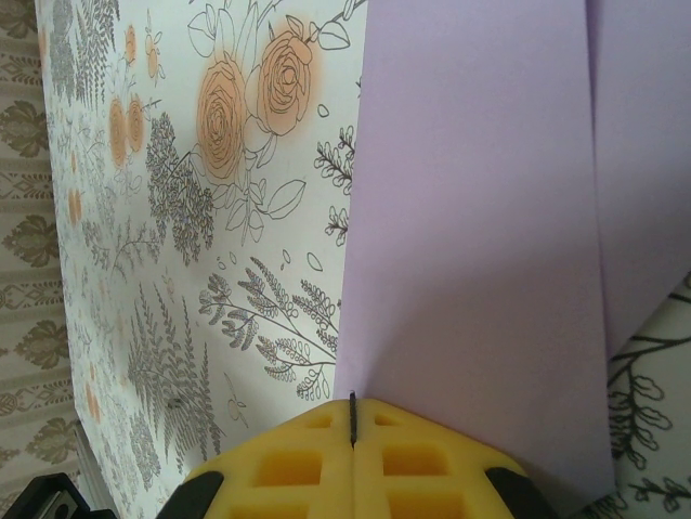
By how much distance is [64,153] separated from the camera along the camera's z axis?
42.4 centimetres

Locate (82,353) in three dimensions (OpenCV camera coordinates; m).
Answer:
(-0.287, 0.103, 0.459)

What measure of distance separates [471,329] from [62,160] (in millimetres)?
502

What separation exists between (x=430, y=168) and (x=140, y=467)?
0.312 metres

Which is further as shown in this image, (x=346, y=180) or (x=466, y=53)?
(x=346, y=180)

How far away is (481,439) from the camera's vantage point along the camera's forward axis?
74 mm

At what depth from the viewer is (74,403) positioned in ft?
1.857

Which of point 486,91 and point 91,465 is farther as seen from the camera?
point 91,465

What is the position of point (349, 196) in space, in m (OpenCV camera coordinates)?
(0.001, -0.014, 0.096)

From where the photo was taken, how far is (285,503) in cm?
5.7

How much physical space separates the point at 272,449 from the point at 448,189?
0.175 ft

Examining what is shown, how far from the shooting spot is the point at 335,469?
0.206ft

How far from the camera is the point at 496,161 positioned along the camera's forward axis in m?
0.067

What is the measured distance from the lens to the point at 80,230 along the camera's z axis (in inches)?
15.48

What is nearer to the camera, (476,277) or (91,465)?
(476,277)

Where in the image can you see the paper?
(487, 271)

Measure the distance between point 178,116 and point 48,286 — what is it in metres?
0.522

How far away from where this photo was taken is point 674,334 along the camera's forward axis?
0.169ft
